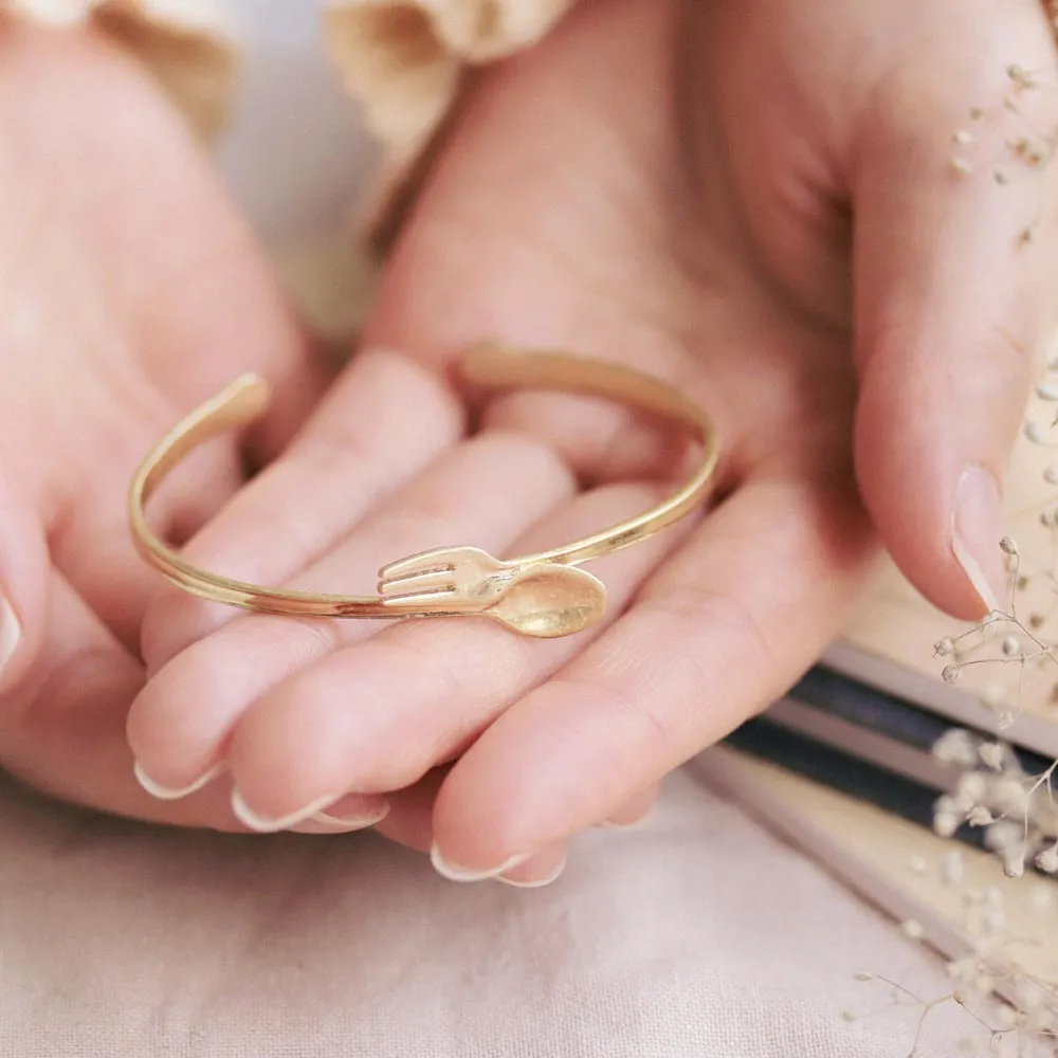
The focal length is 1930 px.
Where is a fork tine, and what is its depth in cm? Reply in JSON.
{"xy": [419, 581], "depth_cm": 19.9}
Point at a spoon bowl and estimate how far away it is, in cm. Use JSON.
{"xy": [550, 601], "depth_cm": 20.1}
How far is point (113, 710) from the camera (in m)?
0.205
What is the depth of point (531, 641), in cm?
19.8
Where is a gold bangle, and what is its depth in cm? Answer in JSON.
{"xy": [447, 569], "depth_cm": 20.0}
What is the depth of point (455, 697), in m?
0.186
